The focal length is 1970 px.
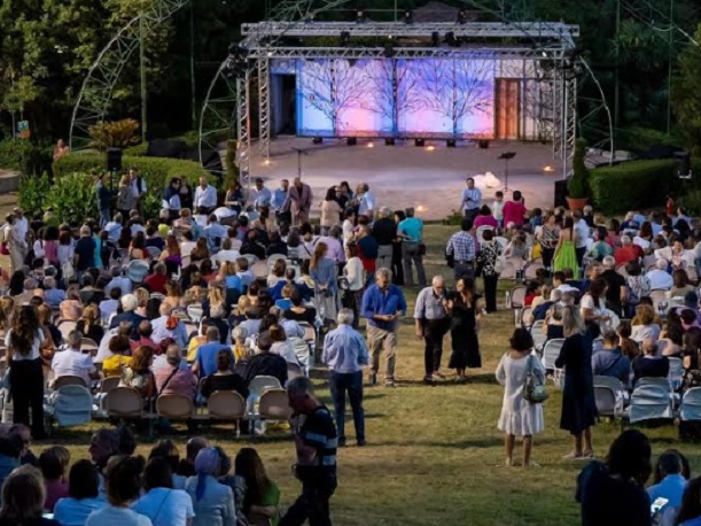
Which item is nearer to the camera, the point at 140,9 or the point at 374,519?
the point at 374,519

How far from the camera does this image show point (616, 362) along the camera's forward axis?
1808 centimetres

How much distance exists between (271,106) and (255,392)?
25132mm

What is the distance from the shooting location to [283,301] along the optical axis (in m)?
21.3

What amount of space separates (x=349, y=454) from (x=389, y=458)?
39 cm

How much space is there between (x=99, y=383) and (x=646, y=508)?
9.16 meters

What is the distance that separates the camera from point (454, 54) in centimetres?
3821

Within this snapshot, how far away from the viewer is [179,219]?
26.9 m

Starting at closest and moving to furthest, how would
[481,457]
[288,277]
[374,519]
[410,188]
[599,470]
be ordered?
[599,470] → [374,519] → [481,457] → [288,277] → [410,188]

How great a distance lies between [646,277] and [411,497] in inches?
326

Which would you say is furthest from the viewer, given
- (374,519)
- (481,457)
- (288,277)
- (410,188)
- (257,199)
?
(410,188)

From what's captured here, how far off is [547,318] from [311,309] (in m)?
2.61

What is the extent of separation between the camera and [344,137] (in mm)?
42110

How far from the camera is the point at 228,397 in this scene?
57.2 ft

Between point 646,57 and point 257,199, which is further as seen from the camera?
point 646,57

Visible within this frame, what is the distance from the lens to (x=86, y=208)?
102ft

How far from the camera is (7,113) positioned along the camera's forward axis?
43.6 metres

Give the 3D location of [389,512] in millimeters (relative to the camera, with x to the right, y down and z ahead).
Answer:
(302, 1935, 15247)

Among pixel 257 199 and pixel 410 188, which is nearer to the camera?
pixel 257 199

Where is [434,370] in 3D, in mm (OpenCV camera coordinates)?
(911, 1168, 21390)

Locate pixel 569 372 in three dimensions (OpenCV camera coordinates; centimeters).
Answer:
(188, 94, 1686)

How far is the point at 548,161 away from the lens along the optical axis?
39.0 m

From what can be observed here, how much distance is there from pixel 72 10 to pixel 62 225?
16772mm
